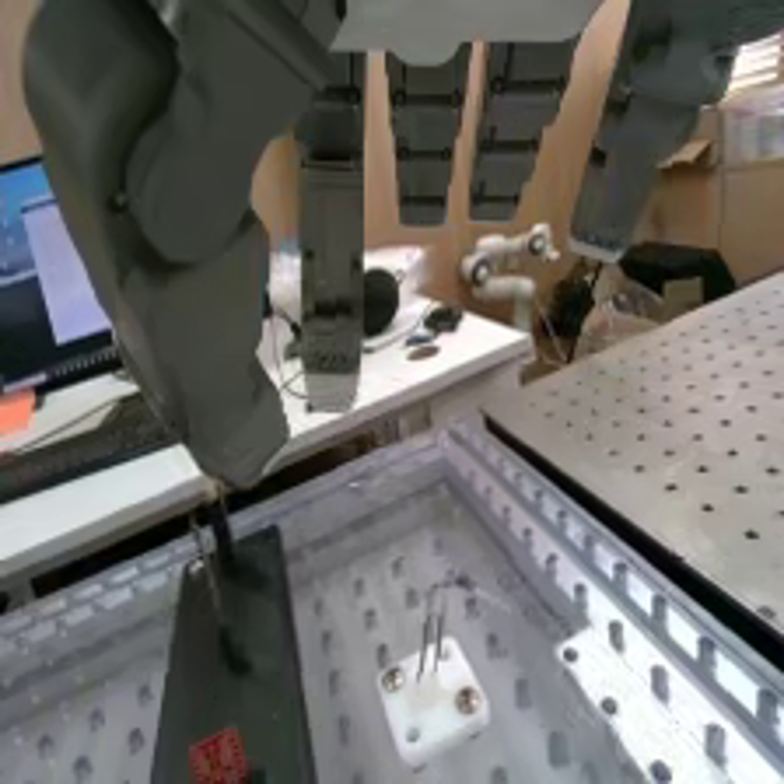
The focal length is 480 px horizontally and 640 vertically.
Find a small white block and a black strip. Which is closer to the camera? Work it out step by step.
Small white block: at (425, 719), depth ≈ 19.7 cm
Black strip: at (729, 610), depth ≈ 22.0 cm
Compare the depths: 19.7 < 22.0
Answer: small white block
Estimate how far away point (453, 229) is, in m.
2.697
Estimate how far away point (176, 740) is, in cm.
21.8
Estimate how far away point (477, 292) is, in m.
2.687
